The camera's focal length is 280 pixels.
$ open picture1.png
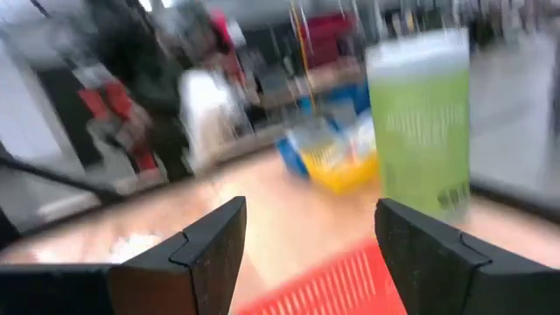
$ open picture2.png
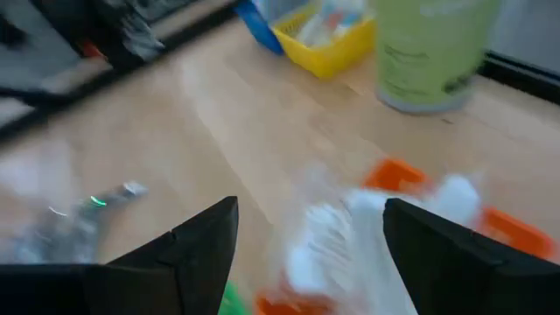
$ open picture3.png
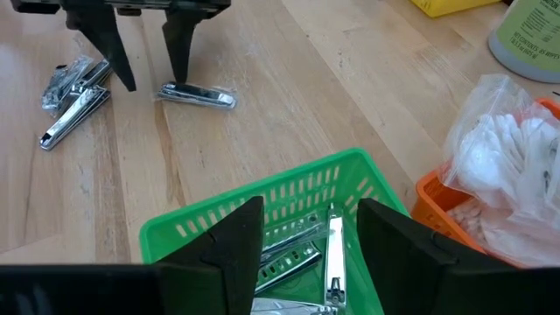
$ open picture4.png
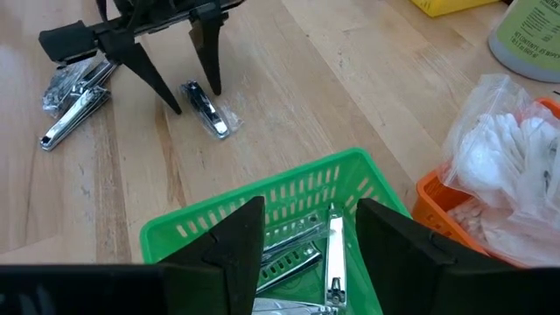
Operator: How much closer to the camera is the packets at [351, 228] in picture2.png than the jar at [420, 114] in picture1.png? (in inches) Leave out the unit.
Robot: 5.1
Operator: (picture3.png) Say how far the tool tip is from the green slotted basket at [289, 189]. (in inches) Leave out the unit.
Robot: 3.1
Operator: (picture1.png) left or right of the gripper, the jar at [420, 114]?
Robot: right
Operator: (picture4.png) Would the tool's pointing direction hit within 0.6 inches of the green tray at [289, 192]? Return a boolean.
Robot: false
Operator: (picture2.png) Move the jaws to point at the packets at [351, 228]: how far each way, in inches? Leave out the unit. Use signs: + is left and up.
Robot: [-1.2, -1.7]
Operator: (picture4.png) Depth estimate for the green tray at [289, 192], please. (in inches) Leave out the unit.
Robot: 7.4
